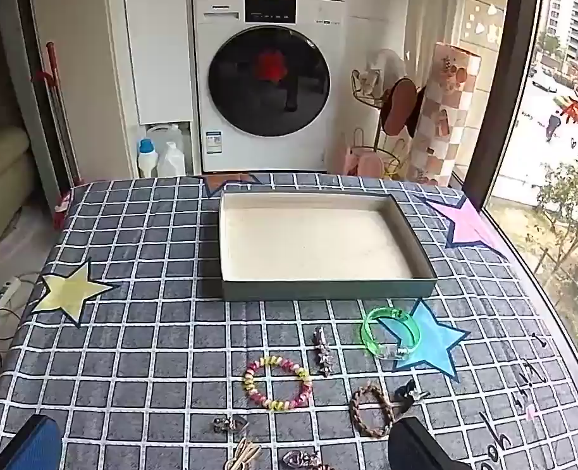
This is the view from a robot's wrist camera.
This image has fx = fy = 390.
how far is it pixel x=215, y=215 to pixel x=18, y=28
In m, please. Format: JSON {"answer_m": 1.08}
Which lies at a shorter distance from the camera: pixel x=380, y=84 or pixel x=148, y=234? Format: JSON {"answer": "pixel x=148, y=234"}
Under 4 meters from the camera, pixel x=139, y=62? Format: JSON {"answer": true}
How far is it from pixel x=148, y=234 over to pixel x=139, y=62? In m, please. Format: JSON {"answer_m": 1.18}
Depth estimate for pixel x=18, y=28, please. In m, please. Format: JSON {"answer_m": 0.95}
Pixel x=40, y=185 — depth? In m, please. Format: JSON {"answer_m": 1.42}
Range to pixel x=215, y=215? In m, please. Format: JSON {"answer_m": 0.63}
